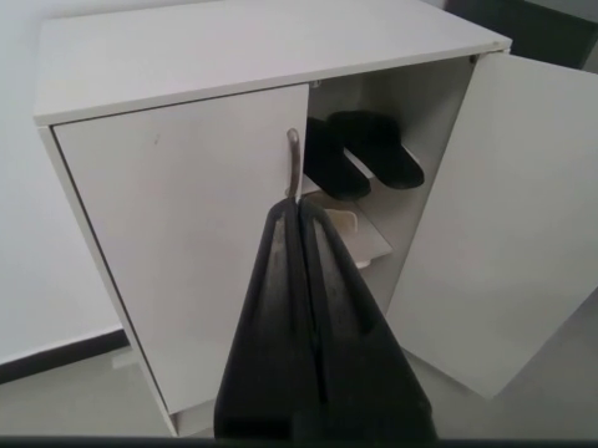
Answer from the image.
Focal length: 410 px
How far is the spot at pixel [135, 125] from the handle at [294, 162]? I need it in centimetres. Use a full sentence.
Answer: The spot at pixel [135, 125] and the handle at [294, 162] sit about 18.5 centimeters from each other.
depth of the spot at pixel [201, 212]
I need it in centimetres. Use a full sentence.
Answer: The distance between the lens and the spot at pixel [201, 212] is 47.8 centimeters.
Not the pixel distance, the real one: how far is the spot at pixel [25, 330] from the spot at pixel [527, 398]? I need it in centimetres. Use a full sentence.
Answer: From the spot at pixel [25, 330] to the spot at pixel [527, 398] it is 128.3 centimeters.
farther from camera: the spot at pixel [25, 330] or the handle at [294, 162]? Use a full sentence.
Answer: Between the handle at [294, 162] and the spot at pixel [25, 330], the one that lies farther from the camera is the spot at pixel [25, 330].
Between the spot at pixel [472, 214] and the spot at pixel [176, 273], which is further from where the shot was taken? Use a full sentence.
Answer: Ranking the spot at pixel [176, 273] and the spot at pixel [472, 214] by depth, the farther comes out as the spot at pixel [472, 214].
